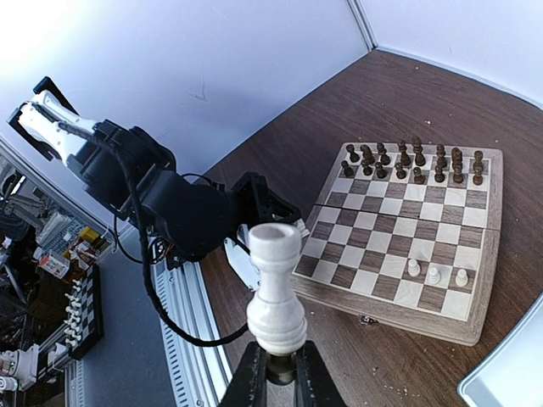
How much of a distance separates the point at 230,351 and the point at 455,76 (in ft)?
2.302

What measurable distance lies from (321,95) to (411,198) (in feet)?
1.431

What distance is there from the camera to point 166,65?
2.041ft

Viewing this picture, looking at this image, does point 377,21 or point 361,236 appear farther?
point 377,21

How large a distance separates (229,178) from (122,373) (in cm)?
51.9

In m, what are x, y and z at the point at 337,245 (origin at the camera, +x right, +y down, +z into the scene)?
(0.088, 0.064, 0.403)

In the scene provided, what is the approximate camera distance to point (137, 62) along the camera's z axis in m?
0.587

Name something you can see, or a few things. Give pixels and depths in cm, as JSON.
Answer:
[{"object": "cream rook", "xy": [276, 289], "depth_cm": 7.4}]

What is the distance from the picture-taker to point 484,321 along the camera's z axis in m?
0.241

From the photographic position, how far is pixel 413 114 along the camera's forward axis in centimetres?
51.1

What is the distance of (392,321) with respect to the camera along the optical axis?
30.1 cm

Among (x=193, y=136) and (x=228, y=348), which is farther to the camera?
(x=193, y=136)

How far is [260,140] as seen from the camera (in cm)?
72.5

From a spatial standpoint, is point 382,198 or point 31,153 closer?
point 382,198

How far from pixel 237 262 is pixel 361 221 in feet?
0.620

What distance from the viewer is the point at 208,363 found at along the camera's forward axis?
1.342 ft

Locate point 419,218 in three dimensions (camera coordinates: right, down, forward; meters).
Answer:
(0.195, 0.024, 0.358)

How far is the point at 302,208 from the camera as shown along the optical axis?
0.516 metres
